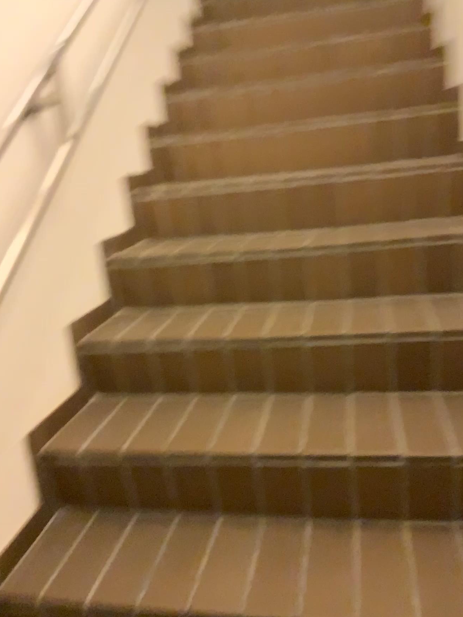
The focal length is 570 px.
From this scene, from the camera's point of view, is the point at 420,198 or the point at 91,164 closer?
the point at 91,164

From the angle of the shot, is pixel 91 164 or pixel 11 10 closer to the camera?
pixel 11 10

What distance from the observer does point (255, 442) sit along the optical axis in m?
1.33

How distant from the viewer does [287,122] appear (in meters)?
2.19

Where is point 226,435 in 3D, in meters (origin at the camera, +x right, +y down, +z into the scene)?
(-0.01, 0.30, 1.38)

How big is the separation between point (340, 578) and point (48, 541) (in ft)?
2.19

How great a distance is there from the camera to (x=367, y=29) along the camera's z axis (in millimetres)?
2599

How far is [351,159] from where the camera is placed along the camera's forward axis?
205cm

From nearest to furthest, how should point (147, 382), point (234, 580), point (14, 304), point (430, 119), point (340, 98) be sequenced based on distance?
1. point (234, 580)
2. point (14, 304)
3. point (147, 382)
4. point (430, 119)
5. point (340, 98)

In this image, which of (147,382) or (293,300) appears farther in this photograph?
(293,300)

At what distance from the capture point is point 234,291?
1771 millimetres

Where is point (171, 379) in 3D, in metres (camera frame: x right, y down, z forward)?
(-0.17, 0.20, 1.60)

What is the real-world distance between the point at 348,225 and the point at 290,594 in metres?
1.17

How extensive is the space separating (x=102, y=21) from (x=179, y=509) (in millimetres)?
1485

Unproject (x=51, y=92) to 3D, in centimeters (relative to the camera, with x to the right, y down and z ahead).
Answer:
(-48, -57, 151)

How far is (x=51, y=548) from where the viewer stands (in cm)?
131

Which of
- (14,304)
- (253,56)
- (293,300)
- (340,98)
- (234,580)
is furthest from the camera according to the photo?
(253,56)

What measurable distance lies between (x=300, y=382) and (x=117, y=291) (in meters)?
0.67

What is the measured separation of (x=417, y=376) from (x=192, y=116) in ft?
5.26

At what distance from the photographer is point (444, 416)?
4.33 ft

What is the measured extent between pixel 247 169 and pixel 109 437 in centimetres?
120

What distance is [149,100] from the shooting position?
2241 millimetres

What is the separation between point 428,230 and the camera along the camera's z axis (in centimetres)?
169
